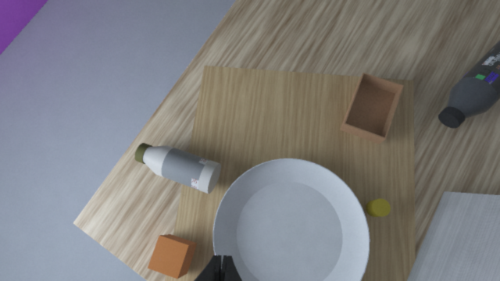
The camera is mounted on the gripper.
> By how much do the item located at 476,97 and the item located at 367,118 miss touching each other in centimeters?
5.8
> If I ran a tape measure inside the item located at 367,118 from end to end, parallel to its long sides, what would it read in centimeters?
8.5
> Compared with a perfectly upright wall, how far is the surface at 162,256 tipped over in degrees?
90
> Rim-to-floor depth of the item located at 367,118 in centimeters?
2.7
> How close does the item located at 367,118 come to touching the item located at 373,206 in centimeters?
8.5
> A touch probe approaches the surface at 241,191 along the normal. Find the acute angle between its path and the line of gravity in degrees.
32
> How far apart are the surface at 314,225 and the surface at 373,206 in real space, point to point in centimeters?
8.3
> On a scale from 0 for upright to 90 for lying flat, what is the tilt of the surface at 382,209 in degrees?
90
